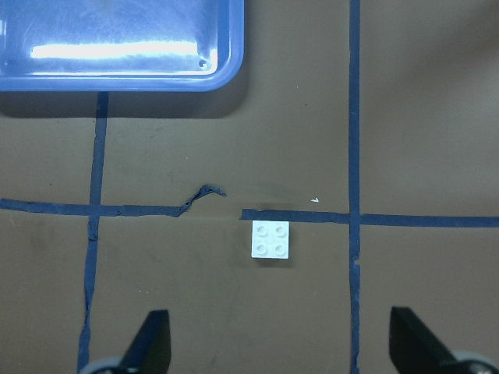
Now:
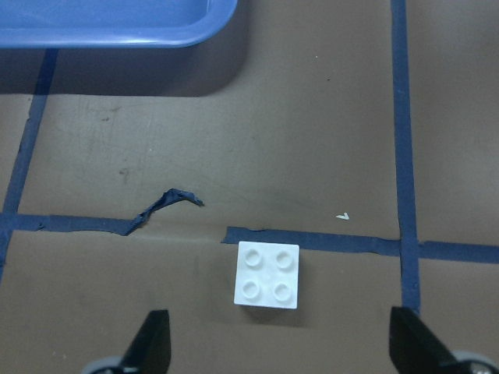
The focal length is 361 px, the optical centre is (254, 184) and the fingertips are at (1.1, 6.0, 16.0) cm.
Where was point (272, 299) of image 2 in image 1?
[274, 253]
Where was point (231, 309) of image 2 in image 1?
[248, 260]
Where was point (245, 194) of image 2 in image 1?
[253, 187]
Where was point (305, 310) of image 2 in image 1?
[292, 258]
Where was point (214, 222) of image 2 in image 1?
[233, 206]
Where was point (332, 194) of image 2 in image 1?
[308, 185]
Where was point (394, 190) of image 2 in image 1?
[346, 182]
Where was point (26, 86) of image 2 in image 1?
[89, 112]
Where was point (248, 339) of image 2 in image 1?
[259, 276]
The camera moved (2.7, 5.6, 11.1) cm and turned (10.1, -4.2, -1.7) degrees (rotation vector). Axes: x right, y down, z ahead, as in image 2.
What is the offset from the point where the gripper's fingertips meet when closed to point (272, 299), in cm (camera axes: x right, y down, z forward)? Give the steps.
Match in image 1: (274, 253)
Lens distortion: small
Without the rotation = (274, 253) rotated by (-10.1, 4.2, 1.7) degrees = (299, 324)
Disparity in x = 299 − 272 = 27 px
Pixels from centre = 299 − 254 = 45 px
Depth = (focal length × move right − pixels from centre × move ahead) ÷ disparity = (361 × 2.7 − 45 × 11.1) ÷ 27 = (974.7 − 499.5) ÷ 27 = 475.2 ÷ 27 = 17.6 cm
Right of the camera = (x − centre x) × depth ÷ focal length = (272 − 254) × 17.6 ÷ 361 = 0.9 cm
Down from the camera = (y − centre y) × depth ÷ focal length = (299 − 184) × 17.6 ÷ 361 = 5.6 cm
Offset = (right, down, depth) − fingertips = (0.9, 5.6, 17.6) − (1.1, 6.0, 16.0) = (-0.2, -0.4, 1.6) cm
Between the fingers? no
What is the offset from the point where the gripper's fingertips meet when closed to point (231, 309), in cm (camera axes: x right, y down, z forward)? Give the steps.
Match in image 1: (248, 260)
Lens distortion: small
Without the rotation = (248, 260) rotated by (-10.1, 4.2, 1.7) degrees = (272, 330)
Disparity in x = 272 − 231 = 41 px
Pixels from centre = 272 − 254 = 18 px
Depth = (focal length × move right − pixels from centre × move ahead) ÷ disparity = (361 × 2.7 − 18 × 11.1) ÷ 41 = (974.7 − 199.8) ÷ 41 = 774.9 ÷ 41 = 18.9 cm
Right of the camera = (x − centre x) × depth ÷ focal length = (231 − 254) × 18.9 ÷ 361 = -1.2 cm
Down from the camera = (y − centre y) × depth ÷ focal length = (309 − 184) × 18.9 ÷ 361 = 6.5 cm
Offset = (right, down, depth) − fingertips = (-1.2, 6.5, 18.9) − (1.1, 6.0, 16.0) = (-2.3, 0.5, 2.9) cm
Between the fingers? no
